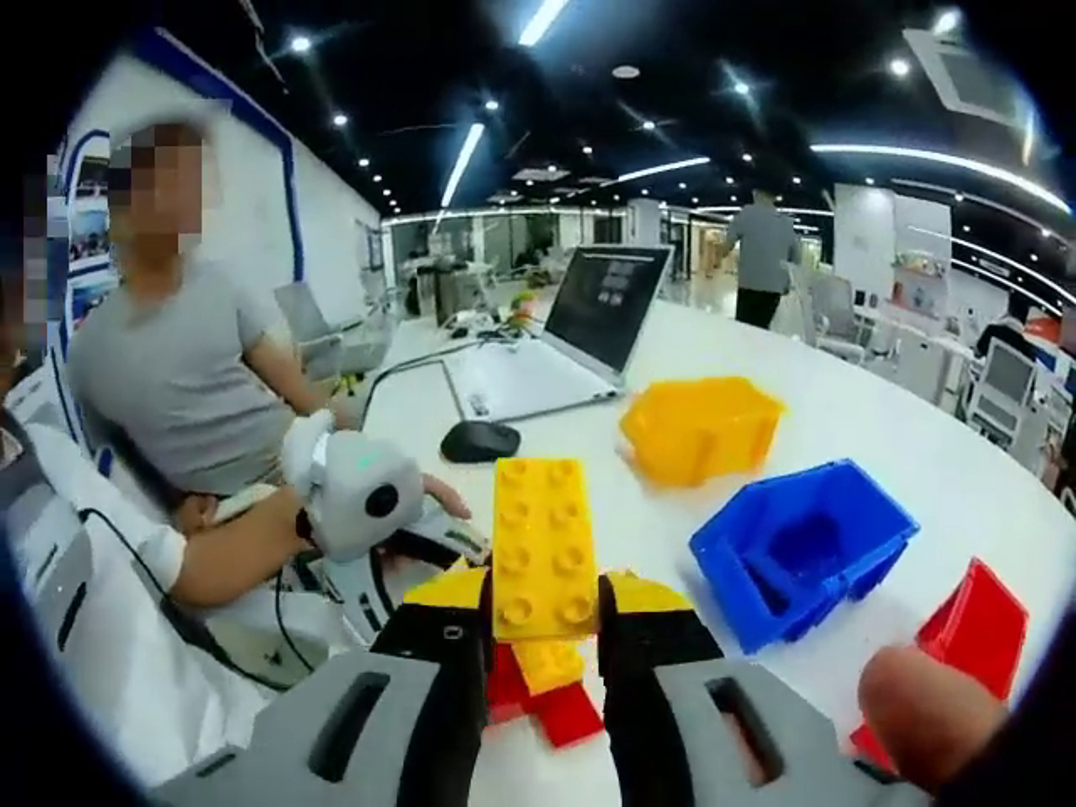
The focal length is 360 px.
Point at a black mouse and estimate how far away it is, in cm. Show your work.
Pixel: (479, 439)
Endpoints: (443, 442), (520, 442)
Apparent span = 520 - 443 = 77 px
Physical span ~ 9.4 cm
Depth = focal length * physical span / apparent span = 360 * 9.4 / 77 = 43.9 cm
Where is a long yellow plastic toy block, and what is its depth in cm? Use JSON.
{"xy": [543, 547], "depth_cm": 11.3}
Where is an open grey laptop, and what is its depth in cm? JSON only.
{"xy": [572, 327], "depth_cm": 70.7}
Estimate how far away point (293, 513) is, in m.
0.22
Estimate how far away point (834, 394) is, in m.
0.54
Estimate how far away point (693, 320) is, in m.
1.09
